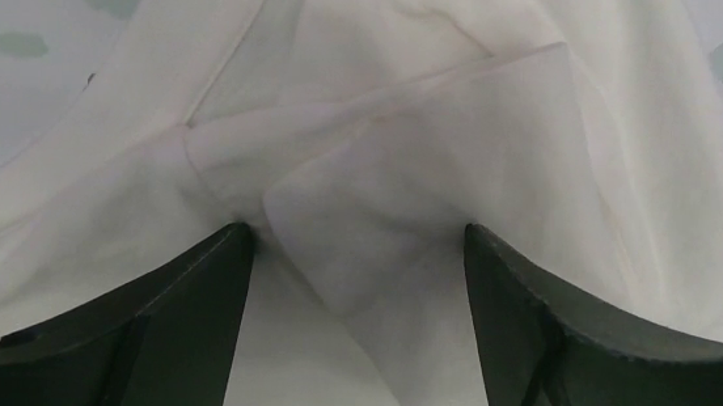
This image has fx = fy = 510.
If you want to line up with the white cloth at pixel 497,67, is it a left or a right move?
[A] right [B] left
A
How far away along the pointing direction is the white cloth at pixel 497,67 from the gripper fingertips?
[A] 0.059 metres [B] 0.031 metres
B
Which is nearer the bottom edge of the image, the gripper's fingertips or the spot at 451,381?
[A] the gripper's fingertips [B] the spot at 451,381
B
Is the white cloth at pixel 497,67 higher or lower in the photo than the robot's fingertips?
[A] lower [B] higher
B
